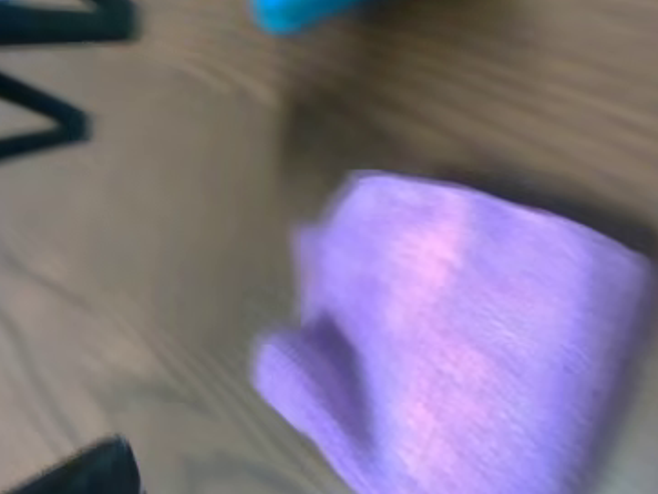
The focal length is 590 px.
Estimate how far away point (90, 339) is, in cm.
40.4
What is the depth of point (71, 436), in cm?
38.3
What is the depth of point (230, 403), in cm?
32.8
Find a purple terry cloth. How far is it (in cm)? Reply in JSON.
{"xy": [443, 372], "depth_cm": 22.7}
